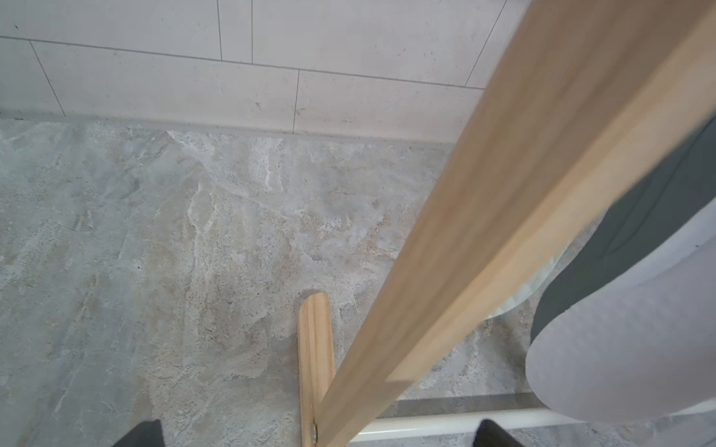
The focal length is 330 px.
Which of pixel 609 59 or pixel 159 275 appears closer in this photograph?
pixel 609 59

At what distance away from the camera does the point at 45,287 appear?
24.5cm

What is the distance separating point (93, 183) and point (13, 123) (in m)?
0.141

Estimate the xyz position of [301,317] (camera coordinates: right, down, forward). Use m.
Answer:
(-0.051, 0.078, 0.278)

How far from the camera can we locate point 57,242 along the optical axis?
271mm

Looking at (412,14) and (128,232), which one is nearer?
(128,232)

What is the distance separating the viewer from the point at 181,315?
0.262m

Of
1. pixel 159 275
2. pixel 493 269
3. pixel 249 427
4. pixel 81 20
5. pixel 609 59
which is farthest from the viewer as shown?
pixel 81 20

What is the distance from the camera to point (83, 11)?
0.326 metres

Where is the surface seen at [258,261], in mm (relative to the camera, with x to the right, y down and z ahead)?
(-101, 37, 313)

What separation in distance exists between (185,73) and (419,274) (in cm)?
42.7

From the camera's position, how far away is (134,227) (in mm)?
302

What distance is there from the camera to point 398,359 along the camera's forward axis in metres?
0.097

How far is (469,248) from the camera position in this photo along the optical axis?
0.067m

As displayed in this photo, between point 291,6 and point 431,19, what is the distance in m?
0.164

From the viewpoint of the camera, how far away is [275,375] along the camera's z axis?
0.831 feet

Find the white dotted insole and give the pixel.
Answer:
(651, 334)

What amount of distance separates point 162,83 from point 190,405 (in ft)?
1.179
